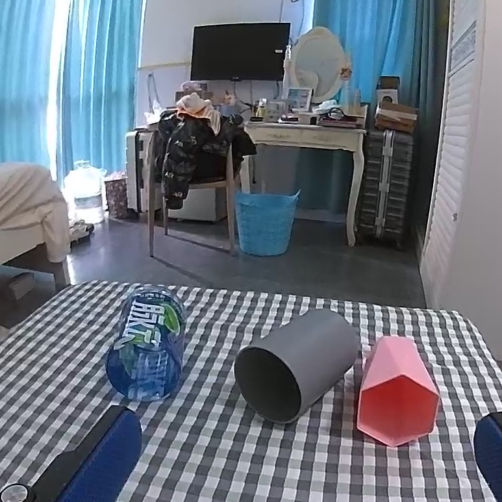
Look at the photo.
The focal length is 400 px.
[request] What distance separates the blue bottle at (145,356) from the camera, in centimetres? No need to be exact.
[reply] Looks like 31 centimetres.
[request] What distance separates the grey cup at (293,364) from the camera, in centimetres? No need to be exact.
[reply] Looks like 30 centimetres.
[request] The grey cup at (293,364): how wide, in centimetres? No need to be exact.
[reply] 7 centimetres or so.
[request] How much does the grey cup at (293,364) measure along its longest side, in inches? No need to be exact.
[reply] Maybe 4 inches.
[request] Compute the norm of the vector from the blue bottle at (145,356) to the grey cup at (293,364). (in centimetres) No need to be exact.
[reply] The distance is about 12 centimetres.
